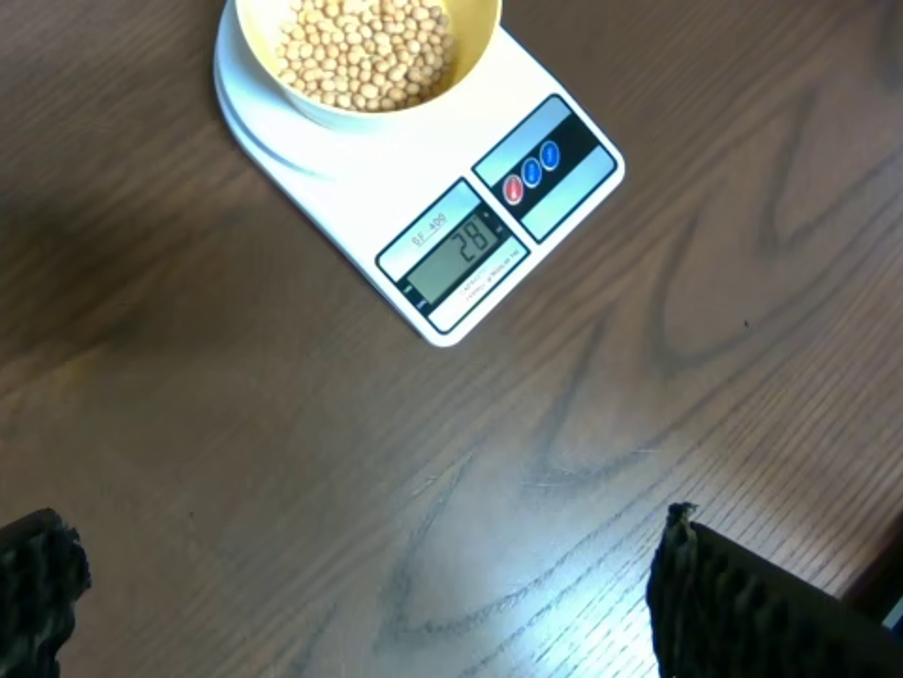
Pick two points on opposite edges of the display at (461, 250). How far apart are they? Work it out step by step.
True span ≈ 5.2 cm
Endpoints: (418, 291), (487, 227)
Span in pixels = √((487 - 418)² + (291 - 227)²) = 94 px
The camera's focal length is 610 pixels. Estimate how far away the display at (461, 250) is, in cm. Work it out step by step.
Depth = focal length · true span / span in pixels = 610 · 5.2 / 94 = 33.7 cm
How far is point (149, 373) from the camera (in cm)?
32.8
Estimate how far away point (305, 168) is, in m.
0.31
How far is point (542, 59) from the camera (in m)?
0.36
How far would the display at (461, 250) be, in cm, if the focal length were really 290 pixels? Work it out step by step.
Depth = focal length · true span / span in pixels = 290 · 5.2 / 94 = 16.0 cm
